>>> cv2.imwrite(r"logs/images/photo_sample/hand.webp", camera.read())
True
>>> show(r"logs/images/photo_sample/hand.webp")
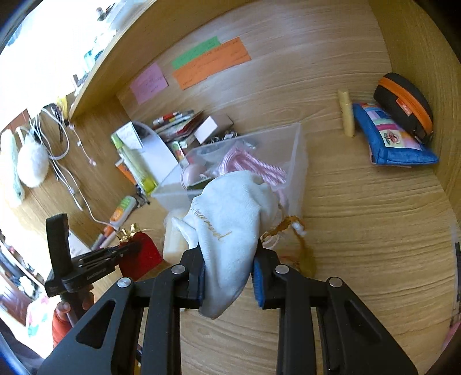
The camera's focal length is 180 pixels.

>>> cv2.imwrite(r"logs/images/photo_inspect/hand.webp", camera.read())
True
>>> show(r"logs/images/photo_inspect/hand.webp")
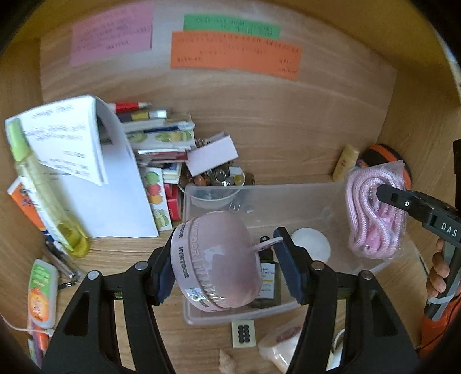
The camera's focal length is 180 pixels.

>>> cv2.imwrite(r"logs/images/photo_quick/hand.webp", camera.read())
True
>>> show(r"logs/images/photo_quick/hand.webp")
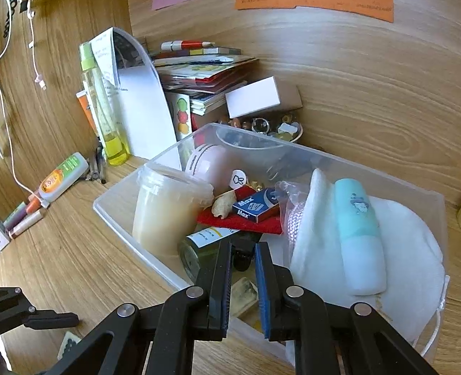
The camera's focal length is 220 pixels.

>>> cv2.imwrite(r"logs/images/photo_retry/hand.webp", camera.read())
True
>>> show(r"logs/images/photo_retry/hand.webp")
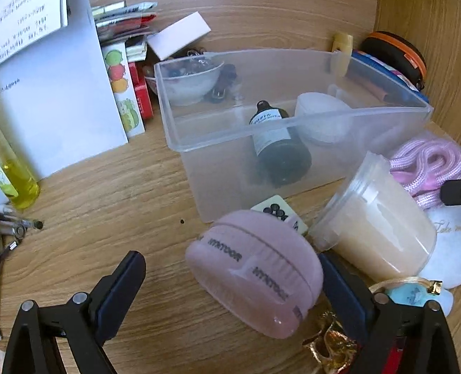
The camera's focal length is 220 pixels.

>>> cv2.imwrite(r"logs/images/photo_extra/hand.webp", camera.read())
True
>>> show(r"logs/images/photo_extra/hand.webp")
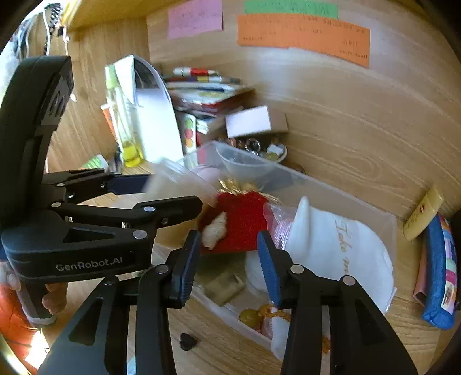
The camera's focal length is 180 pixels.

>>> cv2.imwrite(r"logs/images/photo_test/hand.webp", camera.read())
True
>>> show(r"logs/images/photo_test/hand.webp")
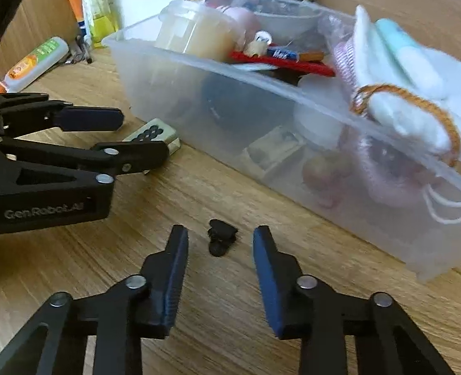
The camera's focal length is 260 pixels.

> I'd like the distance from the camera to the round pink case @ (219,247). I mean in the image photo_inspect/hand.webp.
7.8 cm
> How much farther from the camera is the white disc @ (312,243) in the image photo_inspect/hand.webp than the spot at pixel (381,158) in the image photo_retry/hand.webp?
12.0 cm
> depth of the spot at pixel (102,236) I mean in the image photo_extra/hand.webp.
6.1 cm
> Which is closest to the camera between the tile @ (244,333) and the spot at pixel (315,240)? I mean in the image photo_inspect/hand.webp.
the tile @ (244,333)
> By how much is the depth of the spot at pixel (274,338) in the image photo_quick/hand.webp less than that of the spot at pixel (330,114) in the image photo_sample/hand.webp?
26.7 cm
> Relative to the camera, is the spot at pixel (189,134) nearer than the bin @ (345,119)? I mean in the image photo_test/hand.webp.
nope
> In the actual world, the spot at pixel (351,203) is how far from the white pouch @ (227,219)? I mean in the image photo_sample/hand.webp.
19.8 cm
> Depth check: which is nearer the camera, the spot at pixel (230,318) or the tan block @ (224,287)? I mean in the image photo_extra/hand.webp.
the spot at pixel (230,318)
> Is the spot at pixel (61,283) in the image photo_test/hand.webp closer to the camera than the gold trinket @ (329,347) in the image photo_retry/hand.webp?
nope
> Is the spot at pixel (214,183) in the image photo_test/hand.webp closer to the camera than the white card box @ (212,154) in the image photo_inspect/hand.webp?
yep
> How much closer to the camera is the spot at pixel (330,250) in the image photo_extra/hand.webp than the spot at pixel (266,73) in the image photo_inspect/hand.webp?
14.1 cm
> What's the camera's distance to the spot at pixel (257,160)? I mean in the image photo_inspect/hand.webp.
34.7 cm
